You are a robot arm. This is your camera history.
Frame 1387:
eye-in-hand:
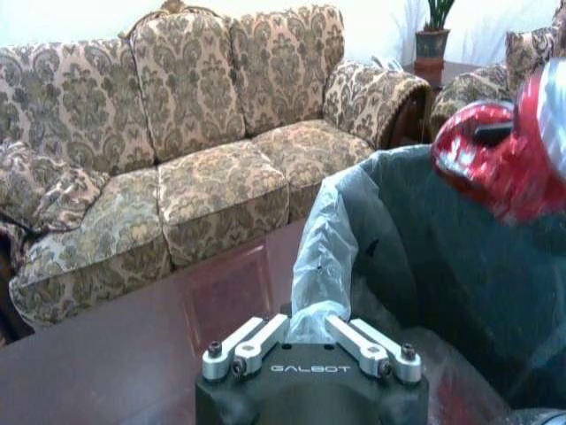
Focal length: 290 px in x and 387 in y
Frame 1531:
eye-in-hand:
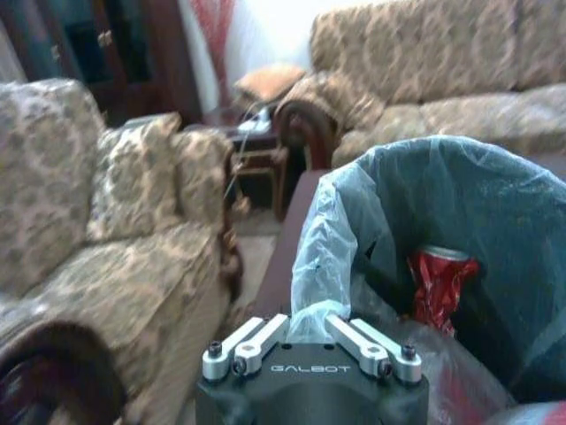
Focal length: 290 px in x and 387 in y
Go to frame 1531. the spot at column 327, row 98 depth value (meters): 1.73
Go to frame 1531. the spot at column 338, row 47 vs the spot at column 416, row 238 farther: spot at column 338, row 47
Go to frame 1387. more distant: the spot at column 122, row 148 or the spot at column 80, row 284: spot at column 122, row 148
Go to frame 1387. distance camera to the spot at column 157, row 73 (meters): 1.56
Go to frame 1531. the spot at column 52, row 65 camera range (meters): 2.59
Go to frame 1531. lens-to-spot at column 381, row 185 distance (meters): 0.27
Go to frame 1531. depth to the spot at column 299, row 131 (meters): 1.68
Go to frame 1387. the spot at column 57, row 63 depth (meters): 1.39
